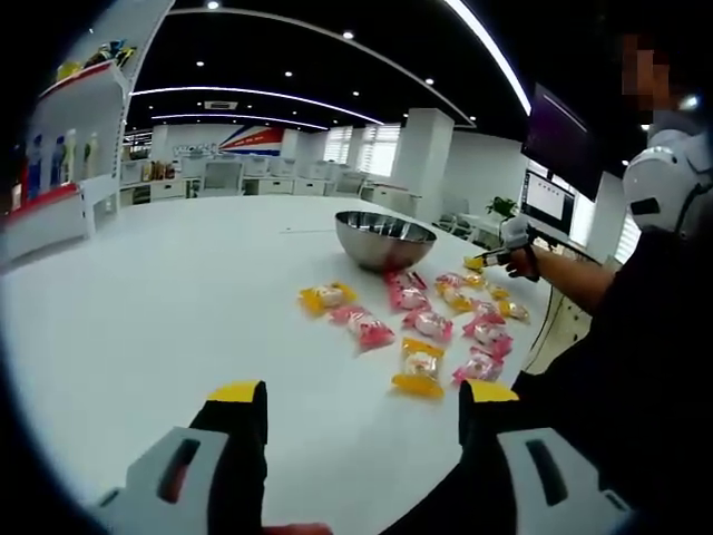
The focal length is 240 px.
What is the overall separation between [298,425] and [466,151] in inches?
223.48

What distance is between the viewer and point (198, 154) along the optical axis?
156.3 cm

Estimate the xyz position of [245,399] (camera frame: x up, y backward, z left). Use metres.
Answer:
(-0.055, -0.080, 0.051)

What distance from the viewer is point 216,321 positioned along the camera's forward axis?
23.4 cm

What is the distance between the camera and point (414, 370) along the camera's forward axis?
210mm

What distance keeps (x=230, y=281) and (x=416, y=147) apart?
4579 mm

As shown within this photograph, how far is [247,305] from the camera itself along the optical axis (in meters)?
0.278

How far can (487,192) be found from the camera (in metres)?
4.293

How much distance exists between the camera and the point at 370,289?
38.6 centimetres

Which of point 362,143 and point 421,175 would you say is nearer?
point 421,175

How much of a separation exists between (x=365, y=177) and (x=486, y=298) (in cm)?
277.2

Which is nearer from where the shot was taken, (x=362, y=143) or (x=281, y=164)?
(x=281, y=164)

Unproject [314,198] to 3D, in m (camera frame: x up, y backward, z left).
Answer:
(0.379, -1.172, 0.259)

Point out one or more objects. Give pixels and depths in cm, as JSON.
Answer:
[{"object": "monitor", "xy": [548, 198], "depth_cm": 82.1}, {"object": "white table", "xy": [167, 312], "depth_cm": 21.6}, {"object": "yellow packet", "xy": [326, 297], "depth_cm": 31.0}, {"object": "pink packet", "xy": [363, 328], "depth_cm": 26.1}, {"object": "steel bowl", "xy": [384, 240], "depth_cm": 36.3}]

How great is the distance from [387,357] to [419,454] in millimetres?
119

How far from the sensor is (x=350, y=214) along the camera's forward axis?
490mm

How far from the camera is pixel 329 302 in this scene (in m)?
0.307
